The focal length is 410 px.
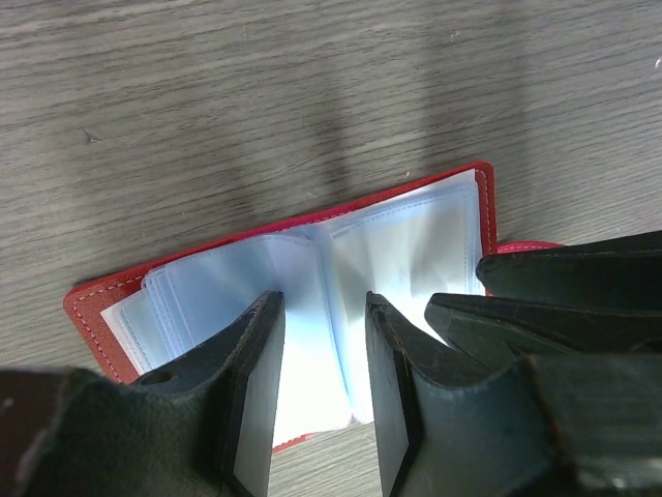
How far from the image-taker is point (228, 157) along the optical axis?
130 millimetres

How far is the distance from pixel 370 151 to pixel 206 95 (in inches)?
2.23

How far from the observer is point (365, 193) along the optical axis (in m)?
0.148

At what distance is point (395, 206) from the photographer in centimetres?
15.1

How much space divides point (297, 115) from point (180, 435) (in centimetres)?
10.4

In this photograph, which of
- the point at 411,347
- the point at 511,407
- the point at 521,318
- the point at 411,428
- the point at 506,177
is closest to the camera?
the point at 511,407

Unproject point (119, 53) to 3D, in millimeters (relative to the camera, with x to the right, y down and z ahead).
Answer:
(-58, -54, 110)

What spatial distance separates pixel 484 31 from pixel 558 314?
0.096 meters

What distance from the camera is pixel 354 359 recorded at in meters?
0.174

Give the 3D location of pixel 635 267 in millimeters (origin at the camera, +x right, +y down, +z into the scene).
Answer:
(87, 5, 115)

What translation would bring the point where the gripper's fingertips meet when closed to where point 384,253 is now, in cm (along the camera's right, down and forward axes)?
(2.3, -1.7, 0.7)

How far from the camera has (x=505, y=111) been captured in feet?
0.493

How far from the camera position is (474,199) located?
160 millimetres

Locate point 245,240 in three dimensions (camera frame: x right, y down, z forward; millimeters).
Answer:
(-30, -3, 141)

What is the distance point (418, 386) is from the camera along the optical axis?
0.217 ft

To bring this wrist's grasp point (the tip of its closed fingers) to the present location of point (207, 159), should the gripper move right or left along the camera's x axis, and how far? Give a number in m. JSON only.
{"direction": "left", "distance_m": 0.036}

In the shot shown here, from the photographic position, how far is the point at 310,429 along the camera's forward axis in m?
0.183

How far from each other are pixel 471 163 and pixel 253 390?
11.7cm

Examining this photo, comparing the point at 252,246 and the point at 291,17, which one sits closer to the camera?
the point at 291,17

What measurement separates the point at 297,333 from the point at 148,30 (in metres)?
0.112

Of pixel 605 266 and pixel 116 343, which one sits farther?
pixel 116 343

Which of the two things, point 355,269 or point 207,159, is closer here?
point 207,159

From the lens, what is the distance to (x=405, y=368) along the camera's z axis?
0.078 m

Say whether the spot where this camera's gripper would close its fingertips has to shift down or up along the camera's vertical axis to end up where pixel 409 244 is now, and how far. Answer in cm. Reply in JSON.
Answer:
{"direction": "up", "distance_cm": 2.1}

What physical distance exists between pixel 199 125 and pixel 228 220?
32 mm

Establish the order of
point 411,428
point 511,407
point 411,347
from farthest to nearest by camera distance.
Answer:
1. point 411,347
2. point 411,428
3. point 511,407

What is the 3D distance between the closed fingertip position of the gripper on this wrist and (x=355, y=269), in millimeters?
17
